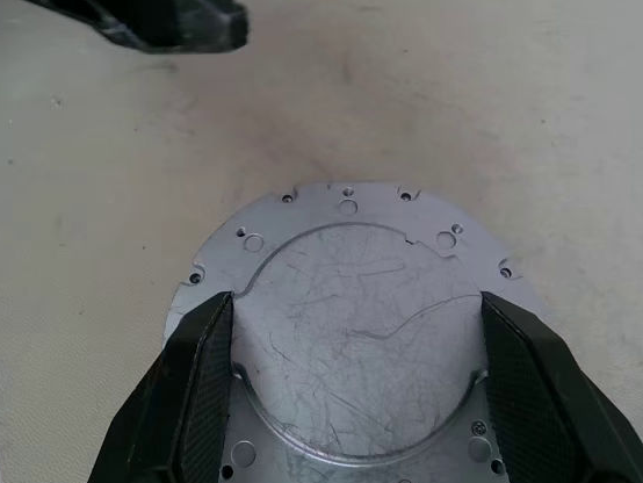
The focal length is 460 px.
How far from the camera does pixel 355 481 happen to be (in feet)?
0.278

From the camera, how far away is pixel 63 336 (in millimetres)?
135

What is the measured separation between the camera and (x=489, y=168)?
166 millimetres

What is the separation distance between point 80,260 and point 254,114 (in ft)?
0.269

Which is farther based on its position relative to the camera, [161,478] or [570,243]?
[570,243]

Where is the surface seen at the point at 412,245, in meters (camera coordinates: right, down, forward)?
(0.021, 0.001, 0.107)

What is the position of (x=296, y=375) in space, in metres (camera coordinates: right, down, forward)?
(-0.005, 0.027, 0.092)

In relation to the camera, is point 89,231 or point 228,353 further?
point 89,231

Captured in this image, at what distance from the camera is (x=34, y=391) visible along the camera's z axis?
0.421 feet

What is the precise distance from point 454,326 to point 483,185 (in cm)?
8.1

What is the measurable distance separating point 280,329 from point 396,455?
33 millimetres

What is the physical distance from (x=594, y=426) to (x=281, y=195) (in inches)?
3.16

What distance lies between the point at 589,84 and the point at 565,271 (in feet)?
0.288

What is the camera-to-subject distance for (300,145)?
16.9 centimetres

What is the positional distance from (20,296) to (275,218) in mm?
92

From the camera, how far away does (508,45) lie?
19.5 cm

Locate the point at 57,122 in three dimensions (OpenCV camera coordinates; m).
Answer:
(-0.102, -0.046, 0.172)

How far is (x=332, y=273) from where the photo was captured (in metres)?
0.103

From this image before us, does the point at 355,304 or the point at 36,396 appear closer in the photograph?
the point at 355,304

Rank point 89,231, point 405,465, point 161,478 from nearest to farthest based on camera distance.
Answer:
1. point 161,478
2. point 405,465
3. point 89,231

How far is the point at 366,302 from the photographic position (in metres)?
0.099

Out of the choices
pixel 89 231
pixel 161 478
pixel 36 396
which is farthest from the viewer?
pixel 89 231

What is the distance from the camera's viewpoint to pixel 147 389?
71 millimetres
